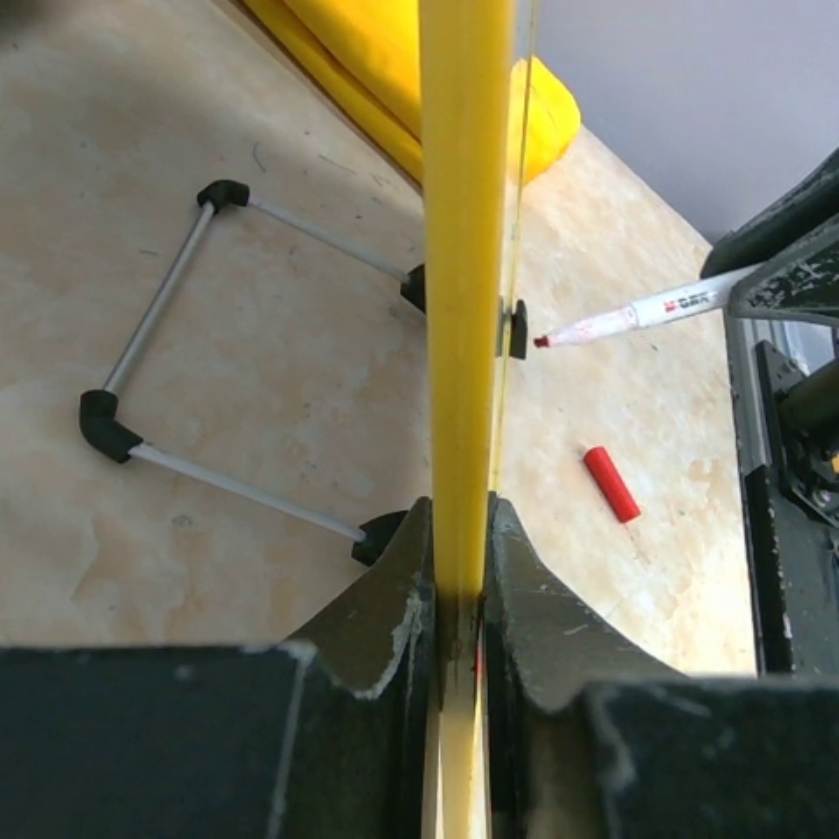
**Question:** Would moving the gripper 0.05 m in its pointing direction leave it still before the marker near <696, 298>? Return a boolean.
**Answer:** true

**Question:** From the wrist camera view, is the marker near <696, 298> on the gripper's left side? Return a boolean.
**Answer:** false

